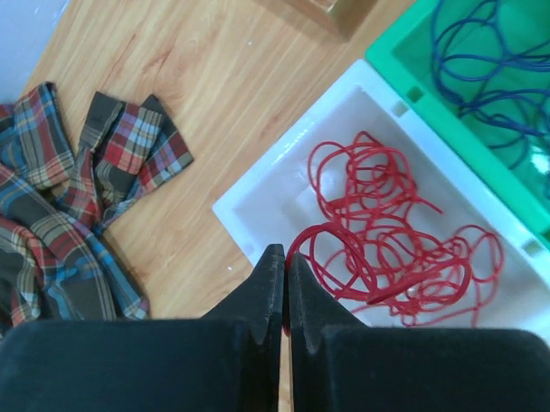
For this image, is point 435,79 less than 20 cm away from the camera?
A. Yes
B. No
B. No
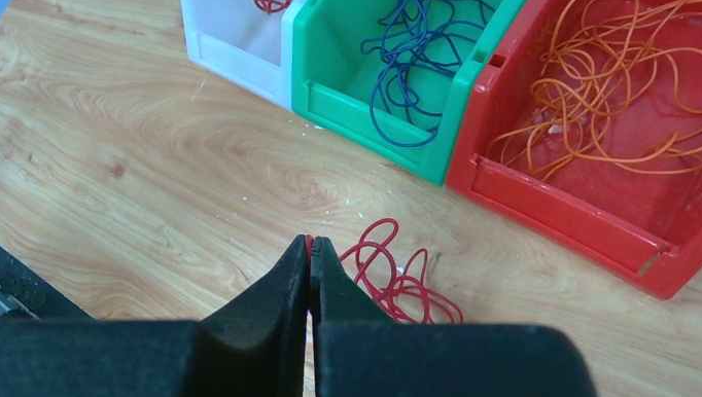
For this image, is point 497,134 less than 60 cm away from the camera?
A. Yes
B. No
A. Yes
